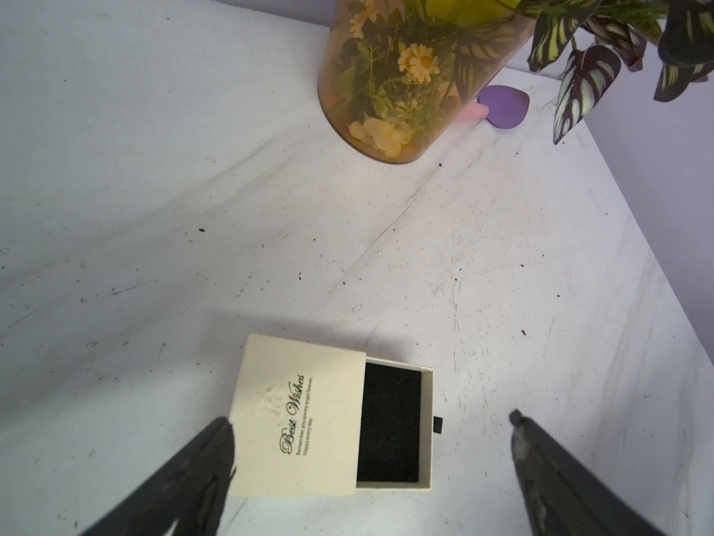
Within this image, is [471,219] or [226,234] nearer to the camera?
[226,234]

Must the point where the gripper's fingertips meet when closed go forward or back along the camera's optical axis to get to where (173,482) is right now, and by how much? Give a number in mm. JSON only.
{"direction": "back", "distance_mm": 23}

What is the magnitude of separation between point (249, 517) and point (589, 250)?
501 millimetres

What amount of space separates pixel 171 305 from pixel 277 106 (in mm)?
199

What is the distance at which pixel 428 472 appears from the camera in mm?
207

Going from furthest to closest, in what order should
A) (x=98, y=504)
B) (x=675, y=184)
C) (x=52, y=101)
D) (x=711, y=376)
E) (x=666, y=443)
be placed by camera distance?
(x=675, y=184) > (x=711, y=376) > (x=666, y=443) > (x=52, y=101) > (x=98, y=504)

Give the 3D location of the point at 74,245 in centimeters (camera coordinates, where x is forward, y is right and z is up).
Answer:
(20.5, -18.1, 1.4)

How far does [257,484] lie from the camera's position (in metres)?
0.168

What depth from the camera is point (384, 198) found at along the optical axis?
31.2 centimetres

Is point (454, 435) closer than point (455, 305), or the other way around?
point (454, 435)

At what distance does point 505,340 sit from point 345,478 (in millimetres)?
214

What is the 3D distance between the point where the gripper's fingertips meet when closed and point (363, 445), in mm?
125

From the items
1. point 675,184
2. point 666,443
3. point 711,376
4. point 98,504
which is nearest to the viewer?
point 98,504

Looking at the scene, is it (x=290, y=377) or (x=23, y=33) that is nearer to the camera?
(x=290, y=377)

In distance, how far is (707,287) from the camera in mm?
467

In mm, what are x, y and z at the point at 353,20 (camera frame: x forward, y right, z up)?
(240, -2, 186)

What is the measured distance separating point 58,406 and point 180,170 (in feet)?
0.529

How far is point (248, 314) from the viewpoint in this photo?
0.752 ft

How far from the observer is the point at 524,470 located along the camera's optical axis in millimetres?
86

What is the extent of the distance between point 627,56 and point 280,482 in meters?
0.335

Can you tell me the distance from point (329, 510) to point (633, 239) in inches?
23.69

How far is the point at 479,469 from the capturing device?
25.3cm

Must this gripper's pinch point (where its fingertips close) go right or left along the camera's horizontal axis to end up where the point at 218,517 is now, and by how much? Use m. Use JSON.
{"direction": "left", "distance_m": 0.046}

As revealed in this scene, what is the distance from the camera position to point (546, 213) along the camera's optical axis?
1.355ft

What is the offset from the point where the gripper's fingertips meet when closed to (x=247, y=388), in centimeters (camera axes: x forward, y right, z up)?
(8.5, -6.9, -1.6)

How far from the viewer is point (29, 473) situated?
0.167m

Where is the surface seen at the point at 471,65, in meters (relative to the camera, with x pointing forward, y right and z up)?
(0.233, 0.093, 0.152)
